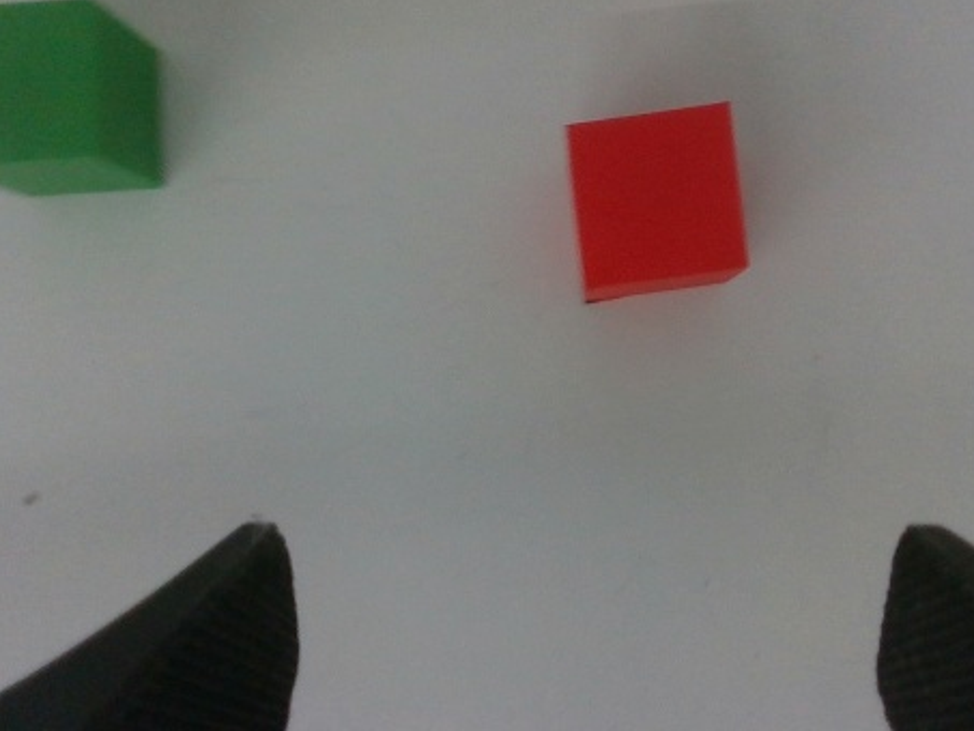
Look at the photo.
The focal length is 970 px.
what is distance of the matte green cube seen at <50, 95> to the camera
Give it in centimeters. 29.6
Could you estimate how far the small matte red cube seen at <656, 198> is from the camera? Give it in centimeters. 29.0
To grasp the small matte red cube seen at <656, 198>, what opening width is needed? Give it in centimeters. 5.0
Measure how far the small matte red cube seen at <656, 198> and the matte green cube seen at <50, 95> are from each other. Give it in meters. 0.185
